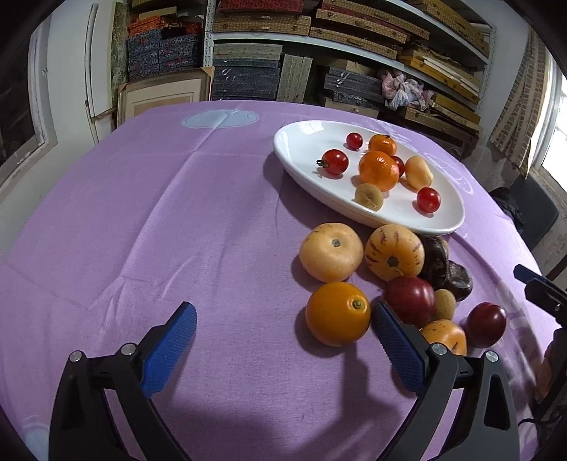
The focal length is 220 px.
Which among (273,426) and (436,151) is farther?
(436,151)

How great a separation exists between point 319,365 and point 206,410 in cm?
7.2

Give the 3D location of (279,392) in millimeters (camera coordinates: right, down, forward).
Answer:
(-3, 85, 102)

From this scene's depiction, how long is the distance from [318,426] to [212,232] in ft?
0.53

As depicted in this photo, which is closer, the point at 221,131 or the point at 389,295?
the point at 389,295

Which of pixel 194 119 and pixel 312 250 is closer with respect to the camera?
pixel 312 250

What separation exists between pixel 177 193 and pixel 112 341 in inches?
6.23

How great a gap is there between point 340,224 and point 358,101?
131.5 centimetres

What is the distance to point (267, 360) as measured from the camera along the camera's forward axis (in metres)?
0.11

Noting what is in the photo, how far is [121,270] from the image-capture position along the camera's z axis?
136 millimetres

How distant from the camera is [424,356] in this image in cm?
6.2

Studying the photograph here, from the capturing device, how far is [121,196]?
0.636 feet

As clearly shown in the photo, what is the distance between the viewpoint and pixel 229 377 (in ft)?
0.34

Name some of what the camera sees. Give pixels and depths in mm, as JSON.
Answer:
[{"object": "purple tablecloth", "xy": [160, 213], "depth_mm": 183}, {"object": "white oval plate", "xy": [305, 142], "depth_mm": 284}, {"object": "orange fruit", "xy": [337, 314], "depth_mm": 106}]

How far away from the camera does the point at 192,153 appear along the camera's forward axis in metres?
0.27

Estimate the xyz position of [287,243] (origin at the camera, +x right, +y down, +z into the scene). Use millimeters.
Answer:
(2, 2, 177)

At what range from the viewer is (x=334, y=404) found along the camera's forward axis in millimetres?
98

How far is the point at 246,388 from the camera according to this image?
101 mm
